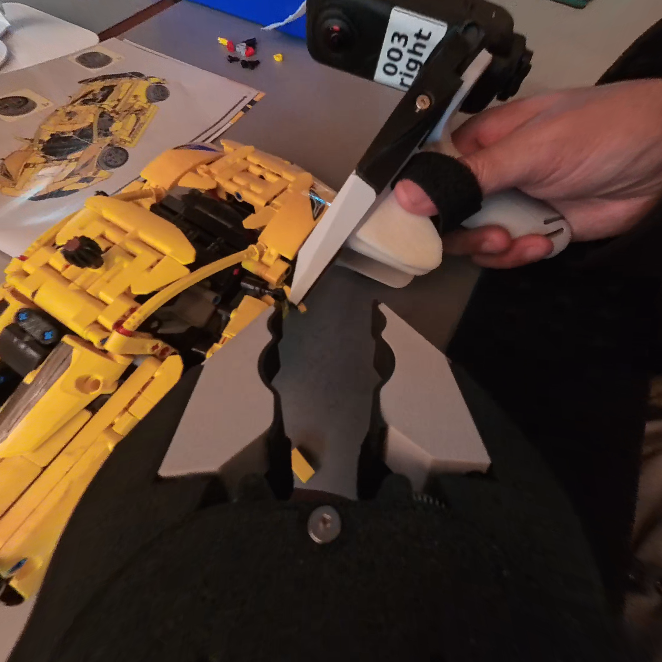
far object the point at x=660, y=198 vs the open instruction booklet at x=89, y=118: the open instruction booklet at x=89, y=118
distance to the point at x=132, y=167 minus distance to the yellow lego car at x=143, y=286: 4.3in
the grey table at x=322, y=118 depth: 10.6in
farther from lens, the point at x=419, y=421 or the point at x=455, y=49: the point at x=455, y=49
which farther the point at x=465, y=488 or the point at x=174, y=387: the point at x=174, y=387
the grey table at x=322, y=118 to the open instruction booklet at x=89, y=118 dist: 8.4in
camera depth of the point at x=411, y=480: 2.7in
